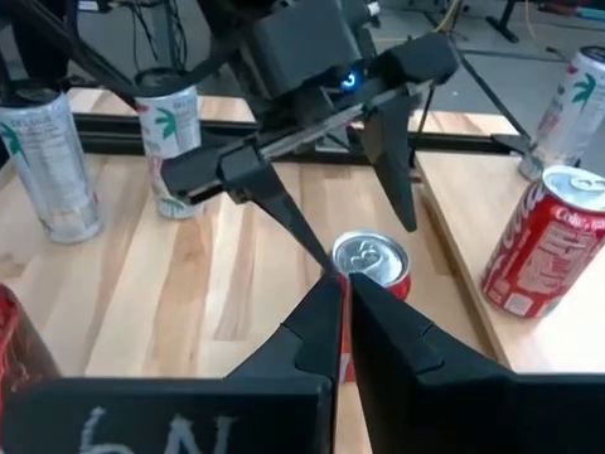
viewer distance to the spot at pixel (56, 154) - 14.4 in
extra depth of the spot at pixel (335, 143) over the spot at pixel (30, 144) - 9.0 in
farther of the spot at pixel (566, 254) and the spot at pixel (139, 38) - The spot at pixel (139, 38)
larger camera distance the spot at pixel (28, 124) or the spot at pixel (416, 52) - The spot at pixel (28, 124)
